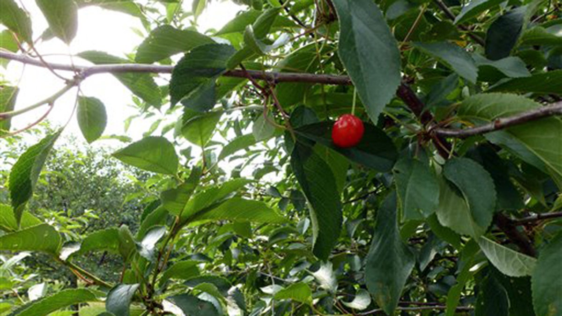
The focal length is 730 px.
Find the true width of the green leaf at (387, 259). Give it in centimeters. Close to 3.2 centimeters.
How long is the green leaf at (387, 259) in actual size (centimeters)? That's around 8.0 centimeters.
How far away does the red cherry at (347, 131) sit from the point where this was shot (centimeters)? Maybe 47.4 centimeters.
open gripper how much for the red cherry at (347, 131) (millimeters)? It's about 20 millimeters across.
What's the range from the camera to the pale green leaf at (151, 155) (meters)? 0.584 meters from the camera.
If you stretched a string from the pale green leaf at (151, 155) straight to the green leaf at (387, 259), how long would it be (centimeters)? It's about 21.3 centimeters.
